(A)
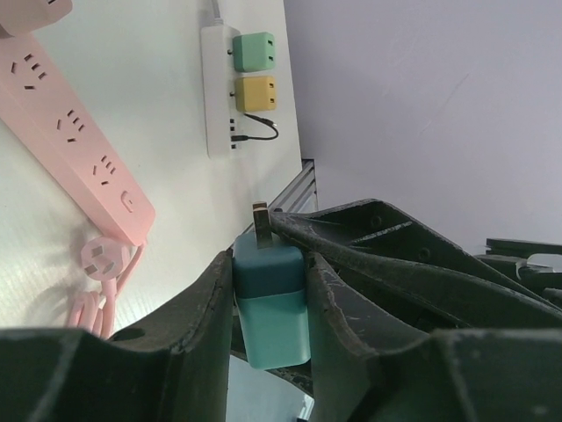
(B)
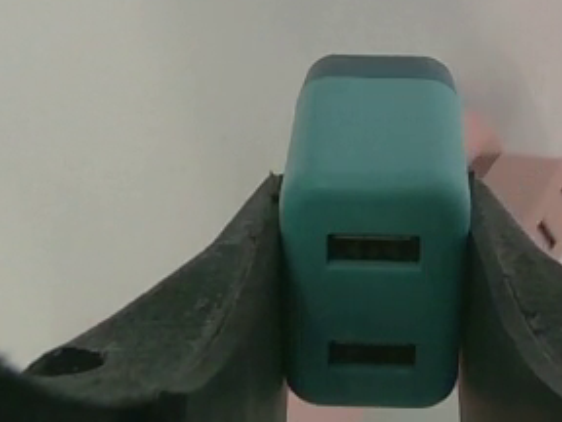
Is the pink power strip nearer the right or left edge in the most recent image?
right

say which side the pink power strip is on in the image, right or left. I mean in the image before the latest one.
left

